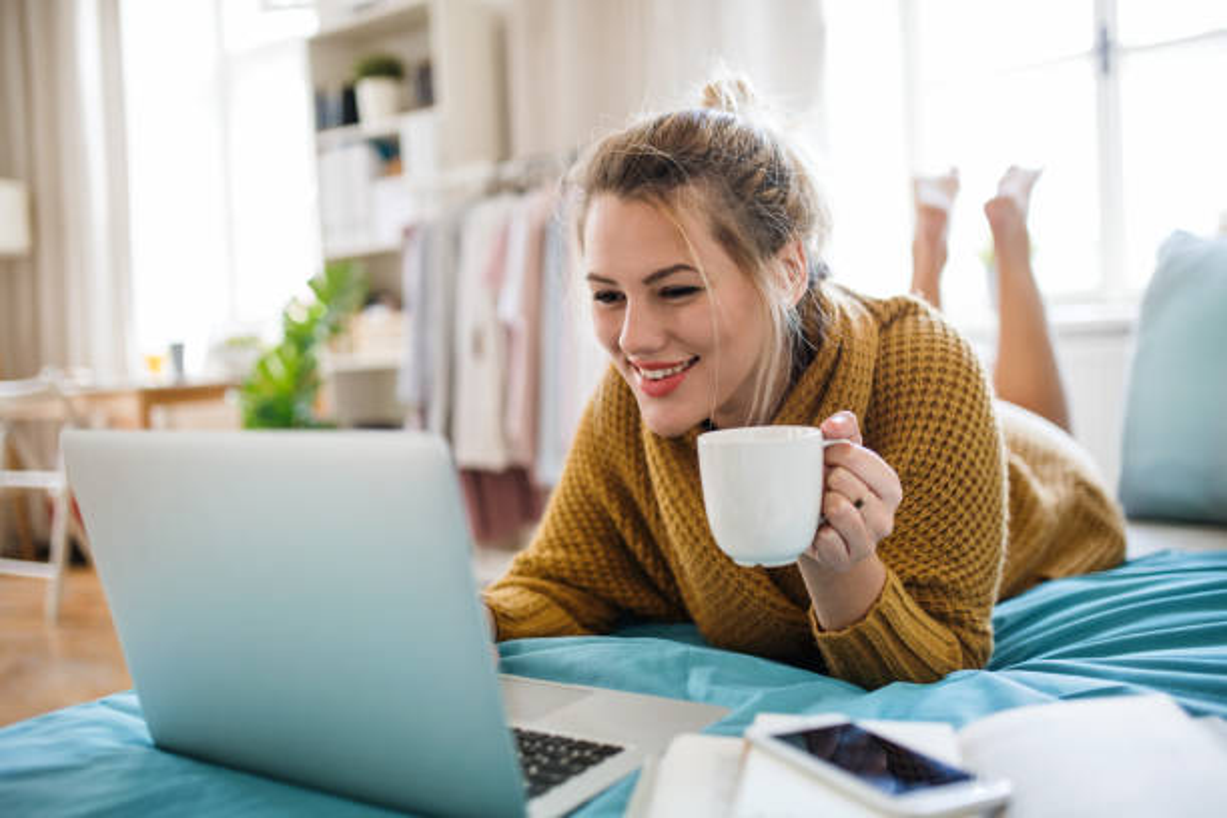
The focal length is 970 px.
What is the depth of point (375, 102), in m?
3.621
